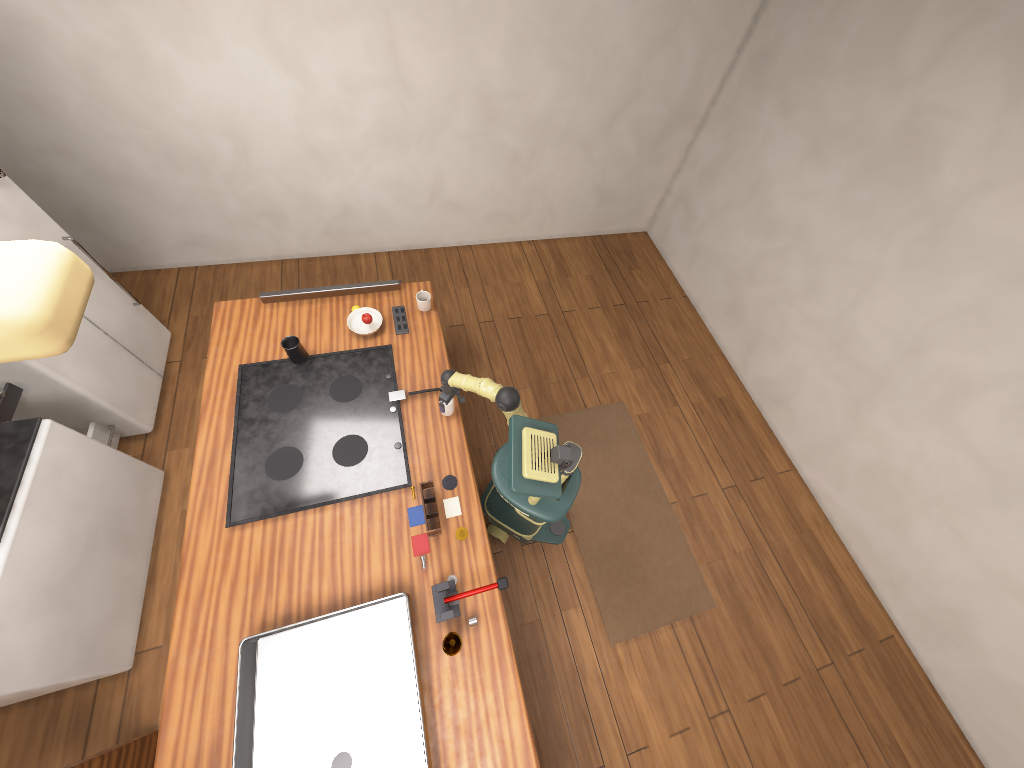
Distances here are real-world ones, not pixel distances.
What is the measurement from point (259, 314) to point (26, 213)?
1.201 metres

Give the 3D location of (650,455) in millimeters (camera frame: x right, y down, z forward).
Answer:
(1127, 582, 3080)

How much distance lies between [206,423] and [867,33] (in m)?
4.346

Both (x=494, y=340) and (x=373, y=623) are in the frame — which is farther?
(x=494, y=340)

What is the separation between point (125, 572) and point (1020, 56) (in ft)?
17.070

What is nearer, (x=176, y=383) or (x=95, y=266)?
(x=95, y=266)

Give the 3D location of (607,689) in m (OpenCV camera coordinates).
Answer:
(0.573, 1.832, 2.270)

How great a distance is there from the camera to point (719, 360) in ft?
12.092

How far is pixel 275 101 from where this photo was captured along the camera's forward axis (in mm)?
2570

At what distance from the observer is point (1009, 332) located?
1.938 meters

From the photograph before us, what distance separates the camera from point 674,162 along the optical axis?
3.826 meters

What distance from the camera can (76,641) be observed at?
1.763m

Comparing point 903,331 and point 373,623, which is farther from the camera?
point 903,331

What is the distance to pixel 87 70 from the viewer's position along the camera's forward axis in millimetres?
2218

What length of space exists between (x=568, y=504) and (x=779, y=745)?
82.77 inches

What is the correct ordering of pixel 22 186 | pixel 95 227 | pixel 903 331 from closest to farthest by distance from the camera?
pixel 903 331 < pixel 22 186 < pixel 95 227

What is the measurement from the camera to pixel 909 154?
219.2cm

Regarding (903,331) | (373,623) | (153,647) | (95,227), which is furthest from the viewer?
(95,227)

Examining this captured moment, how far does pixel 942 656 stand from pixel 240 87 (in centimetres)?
583.9

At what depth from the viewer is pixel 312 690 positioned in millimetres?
1429

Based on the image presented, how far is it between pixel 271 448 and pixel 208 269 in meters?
2.614

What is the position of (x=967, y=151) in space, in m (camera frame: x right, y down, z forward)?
(2.376, -1.213, 1.974)

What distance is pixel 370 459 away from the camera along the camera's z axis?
1.886 meters
